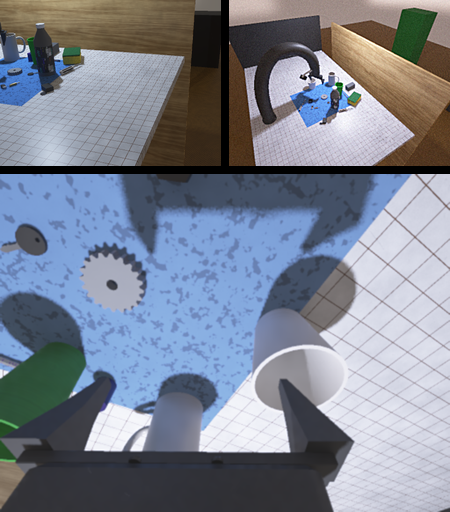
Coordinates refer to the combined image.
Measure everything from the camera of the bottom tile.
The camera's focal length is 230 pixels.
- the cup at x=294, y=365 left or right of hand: Right
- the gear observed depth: 204 millimetres
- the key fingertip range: 190 millimetres
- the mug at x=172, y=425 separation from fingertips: 144 millimetres
